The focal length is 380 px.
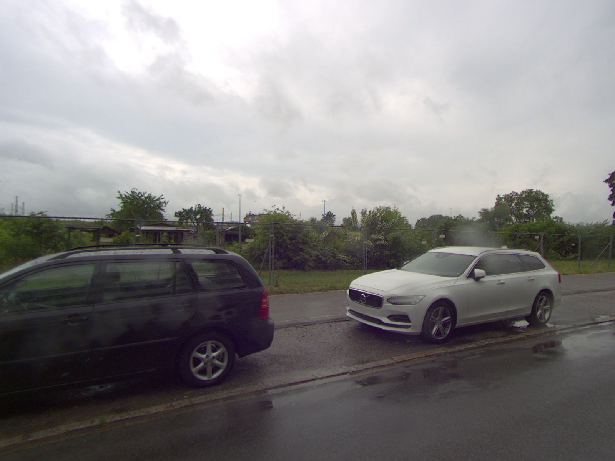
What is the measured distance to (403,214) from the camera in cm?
2349

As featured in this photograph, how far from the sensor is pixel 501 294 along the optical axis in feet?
22.2

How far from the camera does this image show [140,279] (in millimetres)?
5254

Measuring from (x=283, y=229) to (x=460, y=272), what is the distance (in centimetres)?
1321

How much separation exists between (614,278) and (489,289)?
38.0ft

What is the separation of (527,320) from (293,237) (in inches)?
508

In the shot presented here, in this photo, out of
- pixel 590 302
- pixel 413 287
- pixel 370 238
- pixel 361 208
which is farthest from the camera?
pixel 361 208

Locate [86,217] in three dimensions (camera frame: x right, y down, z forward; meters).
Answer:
(-5.02, -0.29, 8.70)

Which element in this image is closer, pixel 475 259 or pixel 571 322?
pixel 475 259

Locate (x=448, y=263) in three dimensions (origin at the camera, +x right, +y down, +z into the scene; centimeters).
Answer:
(238, 53, 632)

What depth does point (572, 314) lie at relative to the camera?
7910 mm

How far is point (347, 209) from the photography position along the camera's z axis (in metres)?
23.2

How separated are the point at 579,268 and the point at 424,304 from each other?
1692 centimetres

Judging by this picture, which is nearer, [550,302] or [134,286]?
[134,286]

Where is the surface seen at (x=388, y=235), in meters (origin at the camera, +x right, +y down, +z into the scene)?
(4.45, 0.25, 20.78)

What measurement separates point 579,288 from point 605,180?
183ft

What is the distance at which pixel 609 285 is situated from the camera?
1271 cm

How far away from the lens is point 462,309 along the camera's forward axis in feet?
20.7

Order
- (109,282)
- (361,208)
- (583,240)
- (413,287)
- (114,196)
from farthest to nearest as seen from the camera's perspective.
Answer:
1. (114,196)
2. (583,240)
3. (361,208)
4. (413,287)
5. (109,282)

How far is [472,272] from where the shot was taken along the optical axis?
6.45 metres

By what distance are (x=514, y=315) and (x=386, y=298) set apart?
9.71 feet

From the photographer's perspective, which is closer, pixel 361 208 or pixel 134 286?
pixel 134 286

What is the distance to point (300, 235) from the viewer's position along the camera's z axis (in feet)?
62.6
